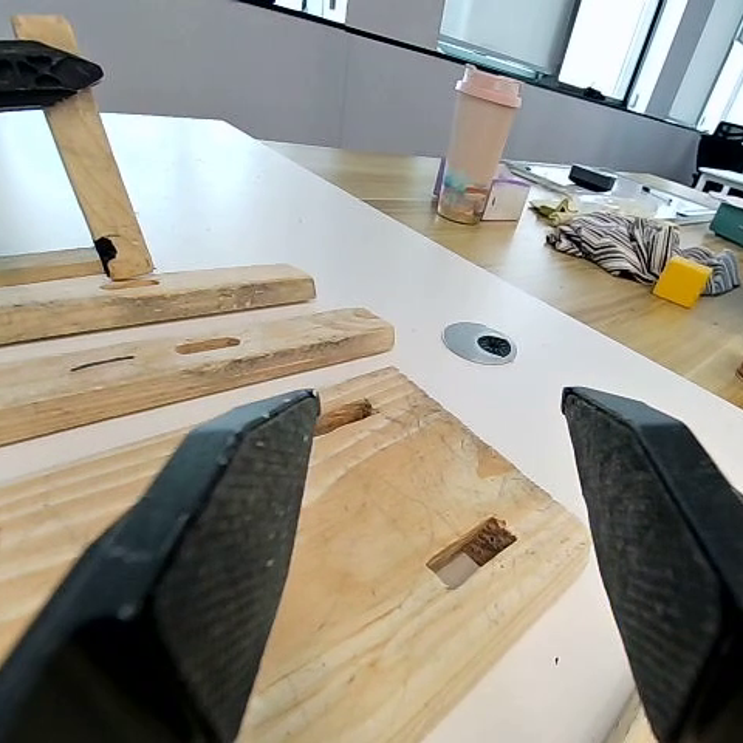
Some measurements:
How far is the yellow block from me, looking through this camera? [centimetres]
It's 53.4cm away.
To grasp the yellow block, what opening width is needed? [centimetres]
Around 4.9cm across.
